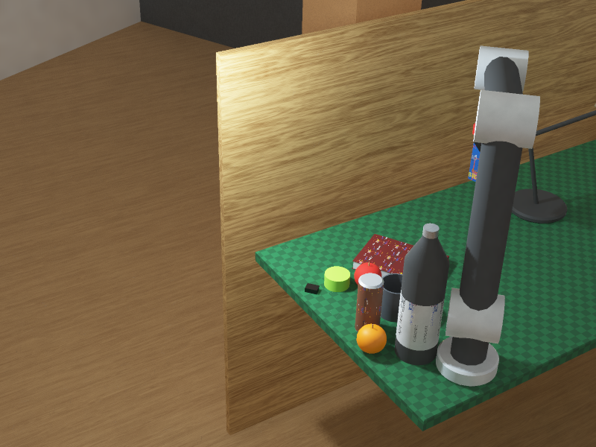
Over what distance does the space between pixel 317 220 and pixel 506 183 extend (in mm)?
879

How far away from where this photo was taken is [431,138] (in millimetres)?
2504

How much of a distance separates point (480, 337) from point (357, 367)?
45.51 inches

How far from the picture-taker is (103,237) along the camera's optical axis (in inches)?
138.65

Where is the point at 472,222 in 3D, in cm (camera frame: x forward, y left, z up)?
(166.0, -32.7, 0.2)

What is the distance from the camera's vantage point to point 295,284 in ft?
6.709

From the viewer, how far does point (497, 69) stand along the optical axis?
1.797 metres

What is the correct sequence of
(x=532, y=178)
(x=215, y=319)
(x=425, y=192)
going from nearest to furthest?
(x=532, y=178) → (x=425, y=192) → (x=215, y=319)

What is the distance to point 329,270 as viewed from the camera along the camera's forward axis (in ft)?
6.702

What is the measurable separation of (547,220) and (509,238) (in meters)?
0.130

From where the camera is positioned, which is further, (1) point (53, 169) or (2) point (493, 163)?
(1) point (53, 169)

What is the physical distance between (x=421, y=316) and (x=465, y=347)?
0.107 metres

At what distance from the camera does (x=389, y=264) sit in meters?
2.081

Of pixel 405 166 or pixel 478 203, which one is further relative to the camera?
pixel 405 166

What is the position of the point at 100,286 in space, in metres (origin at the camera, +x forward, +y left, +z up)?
(3.255, 0.724, -0.231)

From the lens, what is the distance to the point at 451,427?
8.889 feet

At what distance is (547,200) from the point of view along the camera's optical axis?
2347 millimetres

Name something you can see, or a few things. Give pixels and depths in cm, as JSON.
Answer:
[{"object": "cap", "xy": [337, 279], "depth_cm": 201.5}]
